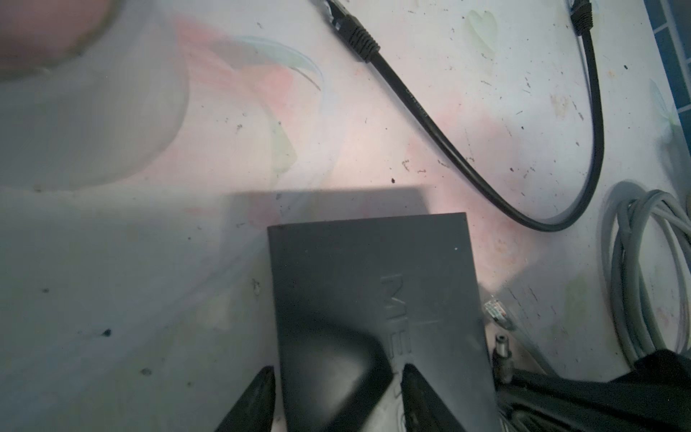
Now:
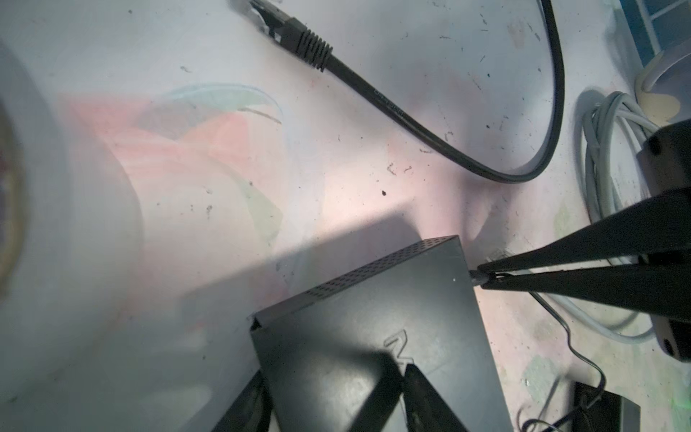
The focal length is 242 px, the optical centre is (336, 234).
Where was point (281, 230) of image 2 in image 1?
[291, 169]
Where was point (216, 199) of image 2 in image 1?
[248, 122]
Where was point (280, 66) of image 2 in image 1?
[334, 50]
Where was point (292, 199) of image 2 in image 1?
[309, 150]
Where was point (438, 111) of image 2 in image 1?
[465, 137]
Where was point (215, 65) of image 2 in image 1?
[283, 30]
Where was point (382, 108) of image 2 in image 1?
[410, 110]
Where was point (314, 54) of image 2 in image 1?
[362, 46]
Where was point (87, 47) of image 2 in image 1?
out of view
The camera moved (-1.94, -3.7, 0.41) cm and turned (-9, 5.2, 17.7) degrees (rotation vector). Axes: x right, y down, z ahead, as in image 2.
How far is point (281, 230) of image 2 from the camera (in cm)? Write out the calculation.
In image 1: (291, 169)
Lens distortion: small
With the camera's turn undone = (291, 169) rotated by (9, -5.2, -17.7) degrees = (240, 147)
Disparity in y = 147 - 230 = -83 px
Pixels from centre = 147 - 234 = -87 px
Depth = (focal length * move down - pixels from centre * move ahead) / disparity = (242 * (-3.7) - (-87) * 0.41) / (-83) = (-895.4 - (-35.67)) / (-83) = -859.73 / (-83) = 10.4 cm
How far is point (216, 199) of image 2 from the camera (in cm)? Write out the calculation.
In image 1: (248, 122)
Lens distortion: small
With the camera's turn undone = (248, 122) rotated by (9, -5.2, -17.7) degrees = (173, 107)
Disparity in y = 107 - 199 = -92 px
Pixels from centre = 107 - 234 = -127 px
Depth = (focal length * move down - pixels from centre * move ahead) / disparity = (242 * (-3.7) - (-127) * 0.41) / (-92) = (-895.4 - (-52.07)) / (-92) = -843.33 / (-92) = 9.2 cm
